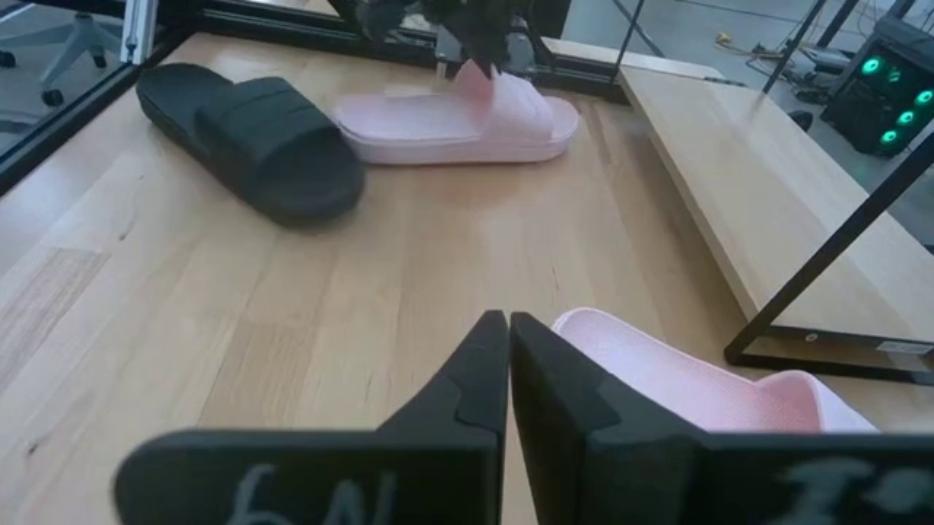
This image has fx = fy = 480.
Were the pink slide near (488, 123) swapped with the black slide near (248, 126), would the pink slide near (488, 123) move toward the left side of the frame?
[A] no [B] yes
[B]

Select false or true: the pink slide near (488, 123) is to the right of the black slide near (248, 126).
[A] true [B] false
[A]

